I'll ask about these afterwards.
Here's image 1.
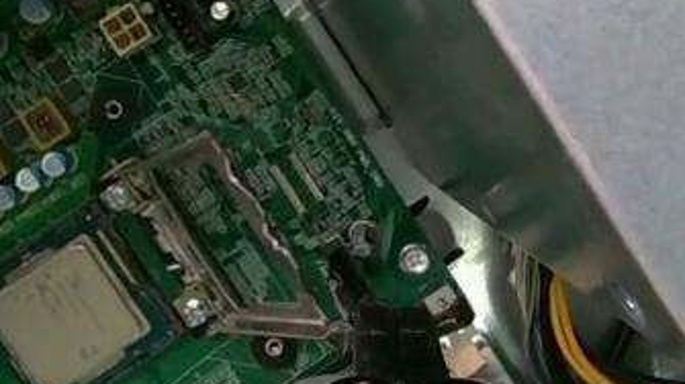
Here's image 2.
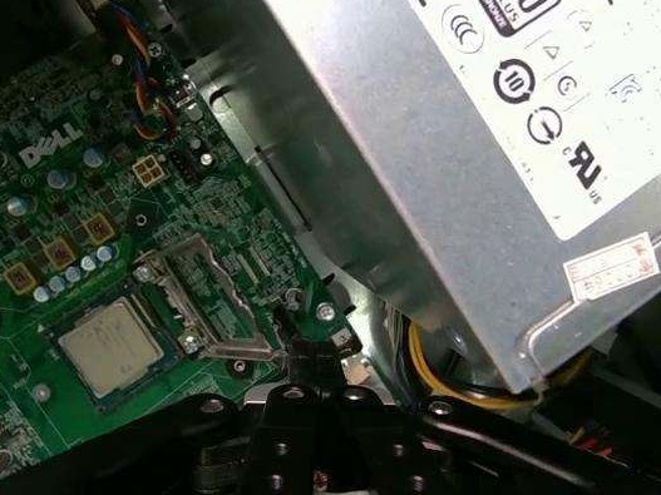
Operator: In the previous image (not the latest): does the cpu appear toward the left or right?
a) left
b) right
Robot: a
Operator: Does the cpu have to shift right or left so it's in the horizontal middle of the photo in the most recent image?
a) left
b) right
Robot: b
